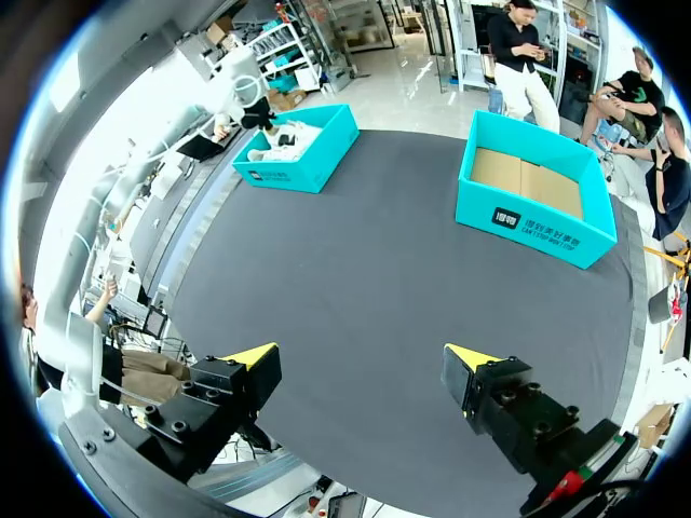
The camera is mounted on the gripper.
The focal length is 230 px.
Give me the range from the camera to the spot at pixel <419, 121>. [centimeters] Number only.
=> 186.9
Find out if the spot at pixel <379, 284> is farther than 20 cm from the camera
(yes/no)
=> Yes
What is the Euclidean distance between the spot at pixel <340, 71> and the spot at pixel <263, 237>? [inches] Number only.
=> 131.8
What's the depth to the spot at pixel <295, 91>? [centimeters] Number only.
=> 281.2
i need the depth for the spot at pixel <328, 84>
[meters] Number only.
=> 2.523
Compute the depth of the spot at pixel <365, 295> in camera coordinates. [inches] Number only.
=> 19.1
